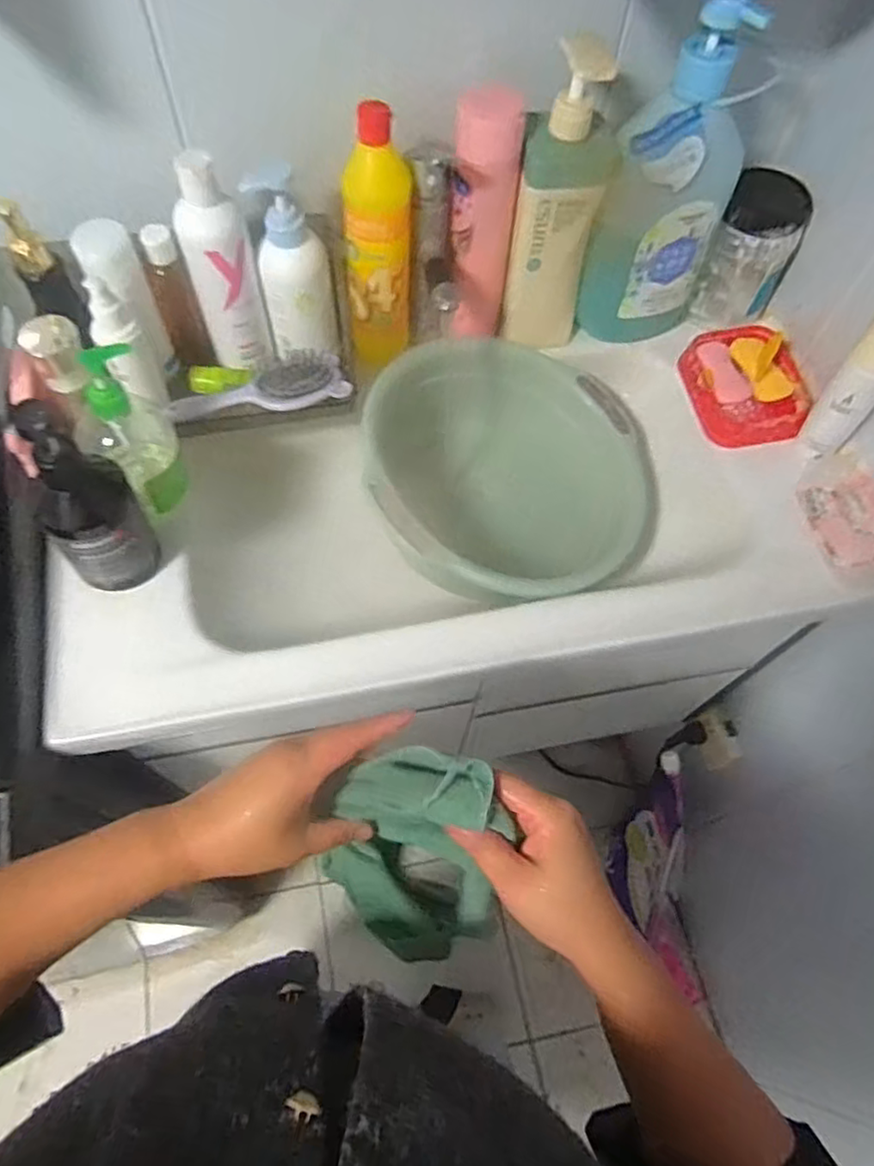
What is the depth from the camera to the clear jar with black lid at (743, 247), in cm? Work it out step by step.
Opposite edges: (786, 172), (717, 327)
Physical size parallel to the image plane ~ 17.8 cm
Size in the image = sqrt((786 - 717)**2 + (327 - 172)**2) = 170 px
Focal length ~ 670 px
Depth = focal length * physical size / size in the image = 670 * 17.8 / 170 = 70.2 cm
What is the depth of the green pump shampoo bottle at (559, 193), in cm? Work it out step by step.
Opposite edges: (597, 39), (523, 345)
Physical size parallel to the image plane ~ 30.4 cm
Size in the image = sqrt((597 - 523)**2 + (345 - 39)**2) = 315 px
Depth = focal length * physical size / size in the image = 670 * 30.4 / 315 = 64.7 cm
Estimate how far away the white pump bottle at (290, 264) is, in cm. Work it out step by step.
Opposite edges: (273, 166), (315, 355)
Physical size parallel to the image plane ~ 18.3 cm
Size in the image = sqrt((315 - 273)**2 + (355 - 166)**2) = 194 px
Depth = focal length * physical size / size in the image = 670 * 18.3 / 194 = 63.2 cm
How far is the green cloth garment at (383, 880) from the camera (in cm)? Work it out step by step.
Opposite edges: (418, 745), (418, 962)
Physical size parallel to the image plane ~ 13.0 cm
Size in the image = 962 - 745 = 217 px
Depth = focal length * physical size / size in the image = 670 * 13.0 / 217 = 40.1 cm
